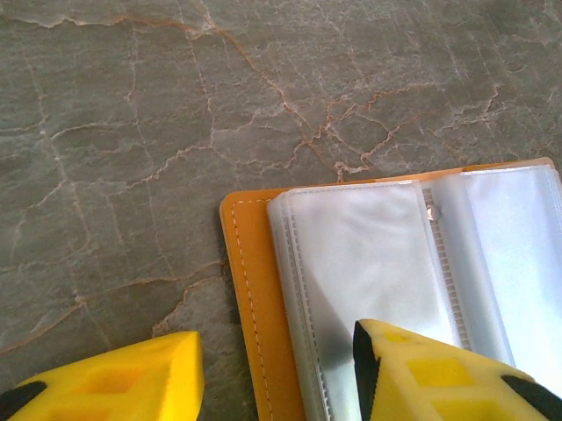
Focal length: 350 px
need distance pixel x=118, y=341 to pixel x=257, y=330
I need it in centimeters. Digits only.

3.6

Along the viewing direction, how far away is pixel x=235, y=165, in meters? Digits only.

0.109

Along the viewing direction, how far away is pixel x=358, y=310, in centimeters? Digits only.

10.4

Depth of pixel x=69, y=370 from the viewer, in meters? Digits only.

0.068

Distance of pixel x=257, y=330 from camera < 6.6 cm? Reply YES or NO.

NO

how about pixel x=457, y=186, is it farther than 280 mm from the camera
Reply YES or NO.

NO

